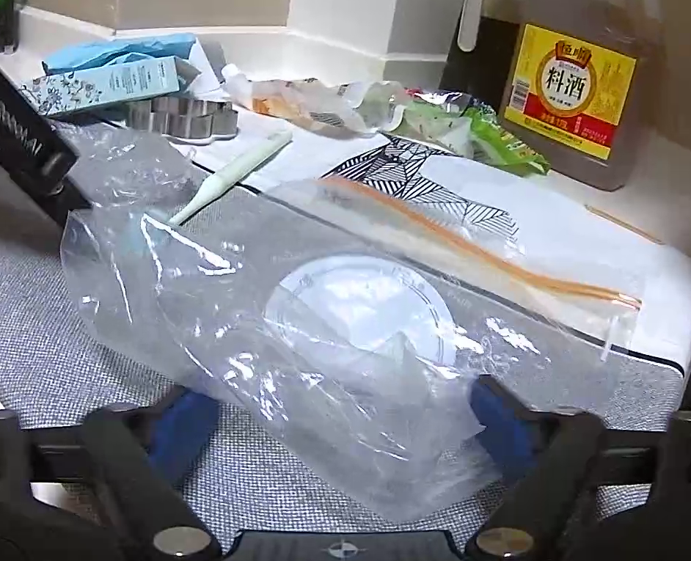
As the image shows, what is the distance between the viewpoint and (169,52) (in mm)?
454

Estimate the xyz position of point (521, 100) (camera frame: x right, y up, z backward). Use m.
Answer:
(0.172, 0.175, -0.497)

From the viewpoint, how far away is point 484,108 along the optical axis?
1.475 ft

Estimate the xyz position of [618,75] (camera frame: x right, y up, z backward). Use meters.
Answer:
(0.245, 0.181, -0.424)

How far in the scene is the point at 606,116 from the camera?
17.53 inches

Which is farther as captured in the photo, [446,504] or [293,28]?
[293,28]

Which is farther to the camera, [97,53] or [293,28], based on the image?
[293,28]

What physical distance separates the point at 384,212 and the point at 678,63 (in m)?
0.43

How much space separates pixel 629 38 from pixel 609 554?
491 millimetres

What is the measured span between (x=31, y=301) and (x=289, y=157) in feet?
0.70

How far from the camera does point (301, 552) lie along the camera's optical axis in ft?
0.19

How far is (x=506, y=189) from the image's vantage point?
357 millimetres

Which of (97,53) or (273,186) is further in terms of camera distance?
(97,53)

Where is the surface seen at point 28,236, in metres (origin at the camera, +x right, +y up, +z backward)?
(-0.148, 0.019, -0.226)

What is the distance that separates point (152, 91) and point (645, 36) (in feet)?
1.43

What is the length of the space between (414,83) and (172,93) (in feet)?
0.94

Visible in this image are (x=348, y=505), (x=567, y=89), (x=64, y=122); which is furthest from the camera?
(x=567, y=89)

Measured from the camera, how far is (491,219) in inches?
12.43

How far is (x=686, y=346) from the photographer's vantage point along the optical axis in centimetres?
22.8

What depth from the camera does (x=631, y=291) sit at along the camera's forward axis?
266 millimetres

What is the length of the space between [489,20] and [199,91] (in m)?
0.30

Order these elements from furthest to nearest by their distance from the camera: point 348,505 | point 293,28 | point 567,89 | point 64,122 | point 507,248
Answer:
point 293,28 > point 567,89 > point 64,122 > point 507,248 > point 348,505

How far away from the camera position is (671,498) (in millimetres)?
60
